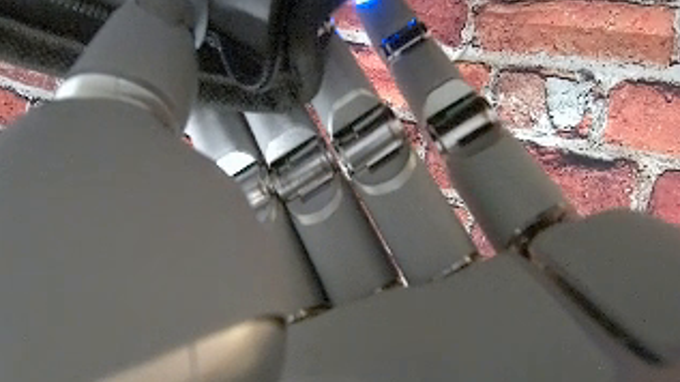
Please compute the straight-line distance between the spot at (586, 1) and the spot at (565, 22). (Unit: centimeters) 2.6 centimeters
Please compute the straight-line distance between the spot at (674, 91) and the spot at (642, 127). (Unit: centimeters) 3.8 centimeters
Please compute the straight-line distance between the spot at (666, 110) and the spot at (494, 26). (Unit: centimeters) 16.9 centimeters
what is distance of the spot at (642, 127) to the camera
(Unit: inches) 17.7 inches
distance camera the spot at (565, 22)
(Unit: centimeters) 47.7 centimeters
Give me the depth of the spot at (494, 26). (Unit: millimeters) 502 millimeters
